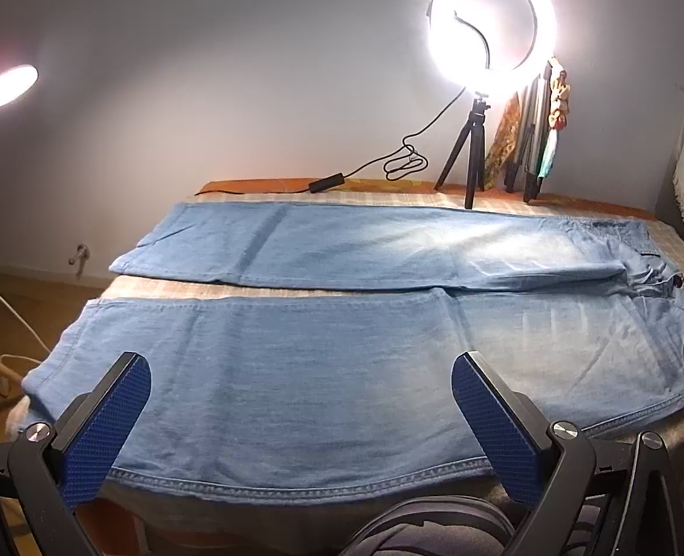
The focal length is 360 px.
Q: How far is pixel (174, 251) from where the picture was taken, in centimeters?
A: I'd estimate 46.4 cm.
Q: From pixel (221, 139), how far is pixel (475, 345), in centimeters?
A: They're about 60.6 cm apart.
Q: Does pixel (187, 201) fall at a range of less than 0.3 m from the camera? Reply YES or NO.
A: NO.
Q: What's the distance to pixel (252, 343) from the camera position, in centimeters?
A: 33.6 cm, roughly.
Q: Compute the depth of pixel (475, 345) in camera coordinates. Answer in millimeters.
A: Approximately 340 mm.
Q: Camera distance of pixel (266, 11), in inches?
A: It's roughly 20.0 in from the lens.
